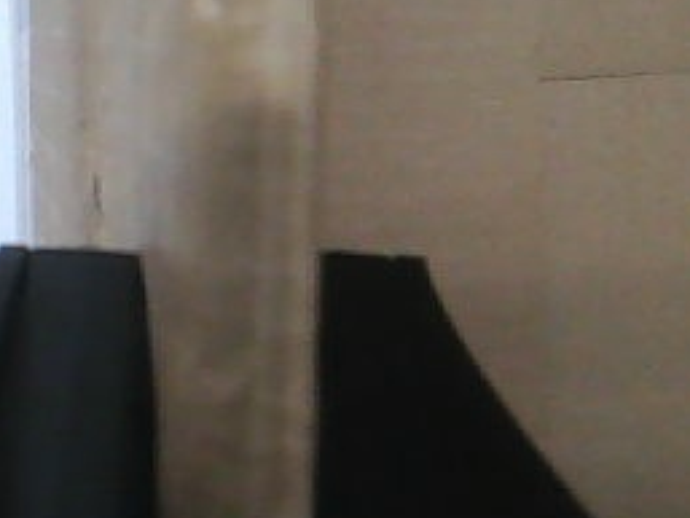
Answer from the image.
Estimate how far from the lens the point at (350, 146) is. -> 34.4 centimetres
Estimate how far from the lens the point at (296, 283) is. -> 8.4 centimetres
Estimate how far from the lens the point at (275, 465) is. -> 8.2 centimetres
